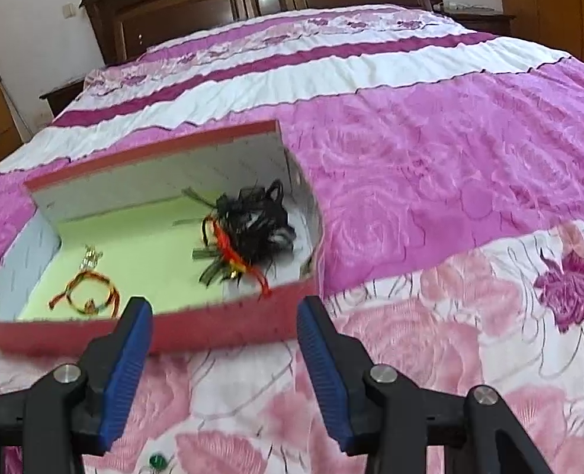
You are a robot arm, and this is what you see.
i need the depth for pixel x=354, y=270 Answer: 259 millimeters.
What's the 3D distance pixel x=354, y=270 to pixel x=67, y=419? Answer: 221 millimeters.
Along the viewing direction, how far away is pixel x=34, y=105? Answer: 1883 millimeters.
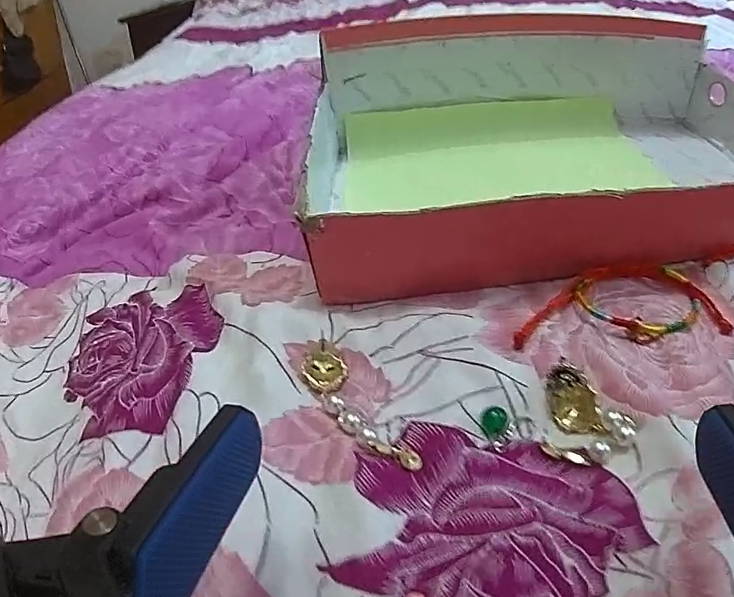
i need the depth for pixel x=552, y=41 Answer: 289 millimeters.
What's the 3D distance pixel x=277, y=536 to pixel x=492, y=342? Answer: 110 millimeters.
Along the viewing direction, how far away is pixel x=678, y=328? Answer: 183 millimeters.
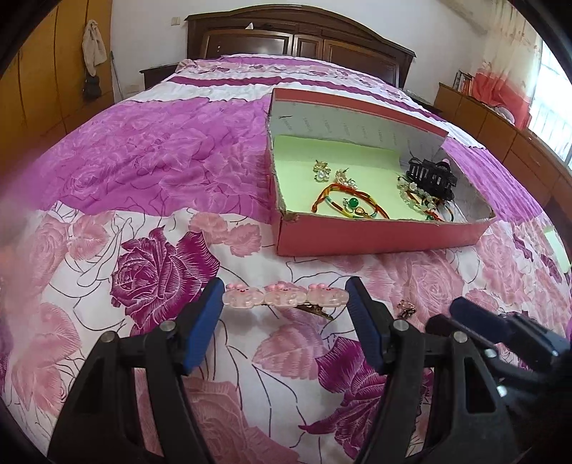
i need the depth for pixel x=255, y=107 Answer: 359 millimeters.
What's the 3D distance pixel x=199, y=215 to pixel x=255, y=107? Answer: 279 millimeters.
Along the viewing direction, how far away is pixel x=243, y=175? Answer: 225 millimeters.
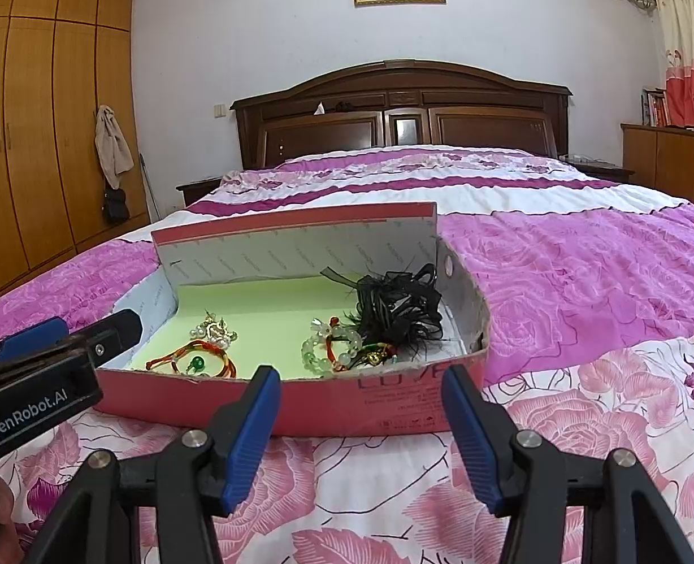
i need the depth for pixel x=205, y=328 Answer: 288 millimeters.
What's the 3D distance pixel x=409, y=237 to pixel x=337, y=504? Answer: 211 millimeters.
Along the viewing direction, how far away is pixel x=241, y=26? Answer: 1707 millimeters.
